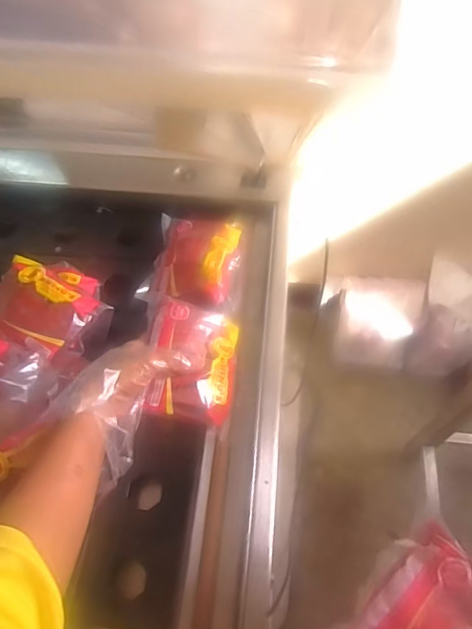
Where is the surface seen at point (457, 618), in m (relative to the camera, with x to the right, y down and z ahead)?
(0.150, 0.206, 0.328)

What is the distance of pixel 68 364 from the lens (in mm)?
571

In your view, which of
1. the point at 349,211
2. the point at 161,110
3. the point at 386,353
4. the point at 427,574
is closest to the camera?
the point at 427,574

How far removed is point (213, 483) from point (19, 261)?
347 millimetres

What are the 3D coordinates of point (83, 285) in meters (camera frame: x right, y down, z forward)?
(-0.196, -0.037, 0.618)

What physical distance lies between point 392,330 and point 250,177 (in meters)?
0.823

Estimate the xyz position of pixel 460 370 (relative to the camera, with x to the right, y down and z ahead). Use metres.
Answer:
(0.608, 0.152, 1.307)

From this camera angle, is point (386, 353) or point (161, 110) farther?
point (386, 353)

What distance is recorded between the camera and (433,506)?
1152mm

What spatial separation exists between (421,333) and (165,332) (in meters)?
0.996

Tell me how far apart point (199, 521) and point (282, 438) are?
77.9cm

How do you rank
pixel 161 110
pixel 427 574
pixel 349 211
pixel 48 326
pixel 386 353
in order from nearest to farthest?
pixel 427 574 → pixel 48 326 → pixel 161 110 → pixel 349 211 → pixel 386 353

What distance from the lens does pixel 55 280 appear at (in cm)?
57.3

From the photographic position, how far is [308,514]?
4.514 ft

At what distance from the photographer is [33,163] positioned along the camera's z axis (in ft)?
2.396

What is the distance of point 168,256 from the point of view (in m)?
0.645

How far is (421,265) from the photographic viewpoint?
1.302 meters

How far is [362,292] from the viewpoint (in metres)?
1.371

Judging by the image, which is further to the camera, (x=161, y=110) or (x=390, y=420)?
(x=390, y=420)

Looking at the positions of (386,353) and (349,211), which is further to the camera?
(386,353)

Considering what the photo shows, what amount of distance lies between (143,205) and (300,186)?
0.612 m

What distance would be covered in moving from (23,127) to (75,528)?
0.561 m

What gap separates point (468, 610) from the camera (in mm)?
331
